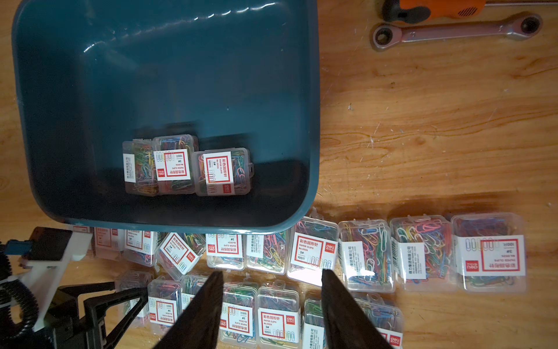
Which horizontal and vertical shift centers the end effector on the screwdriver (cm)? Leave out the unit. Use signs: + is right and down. [12.7, -13.1]
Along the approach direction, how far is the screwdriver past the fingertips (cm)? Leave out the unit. 16.5
